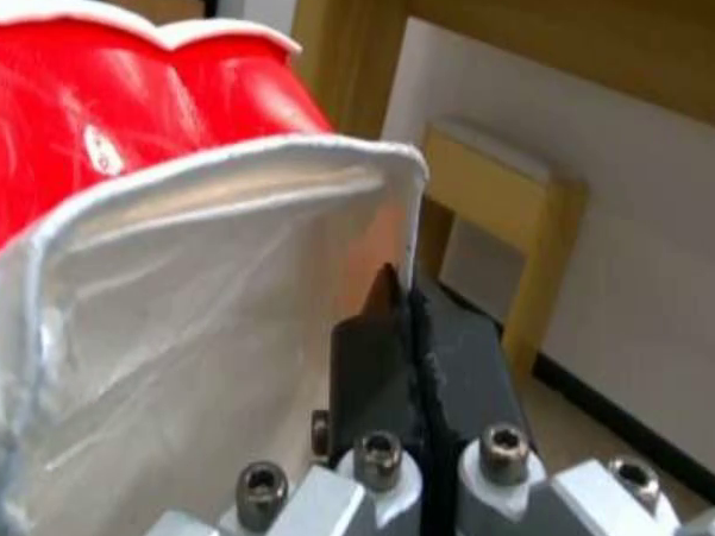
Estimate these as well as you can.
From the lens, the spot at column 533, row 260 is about 1.341 m away.
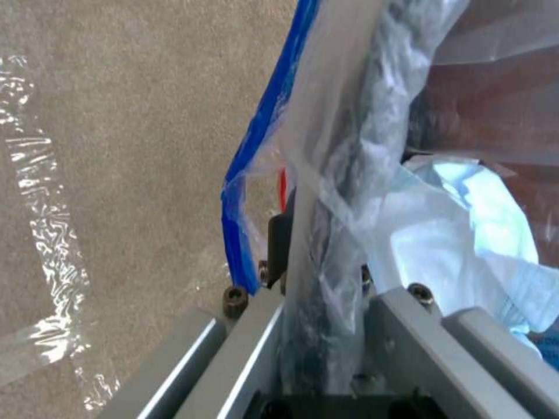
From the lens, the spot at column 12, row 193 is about 0.346 m away.
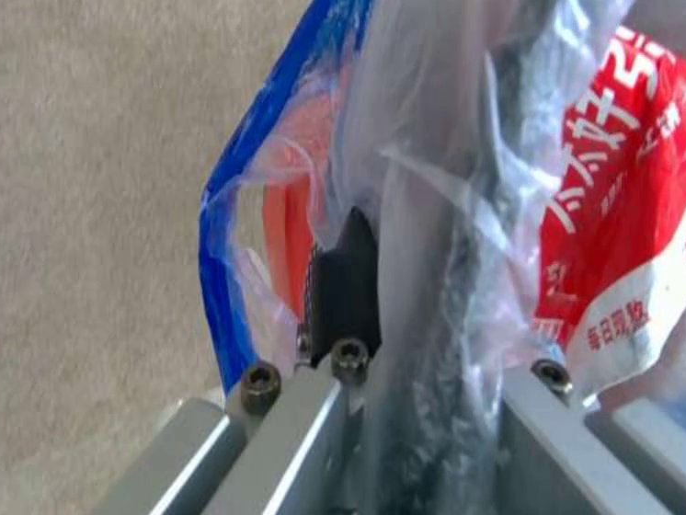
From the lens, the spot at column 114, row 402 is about 0.427 m away.
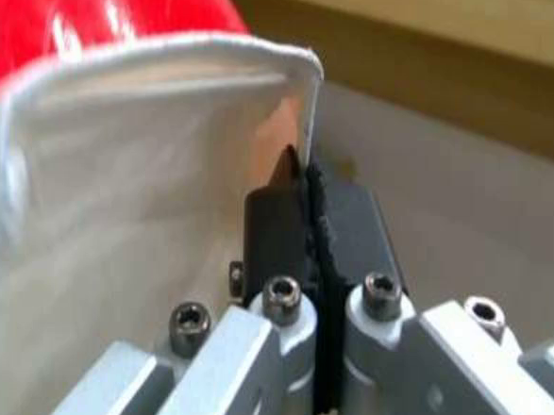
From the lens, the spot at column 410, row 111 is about 1.447 m away.
